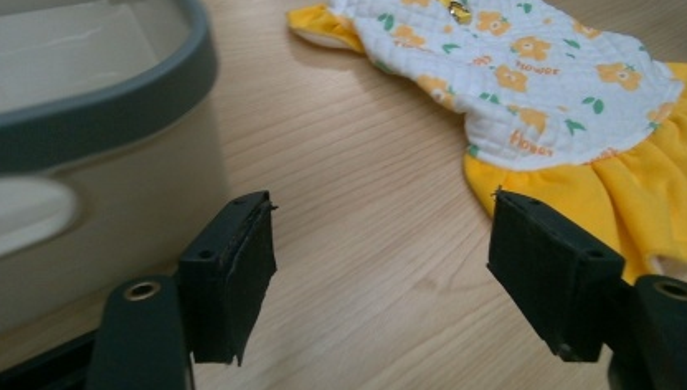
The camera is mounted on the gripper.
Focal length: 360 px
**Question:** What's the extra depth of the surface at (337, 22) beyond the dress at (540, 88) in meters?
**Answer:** 0.035

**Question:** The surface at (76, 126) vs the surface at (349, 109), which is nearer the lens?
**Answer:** surface at (76, 126)

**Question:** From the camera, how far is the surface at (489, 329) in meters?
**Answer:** 0.147

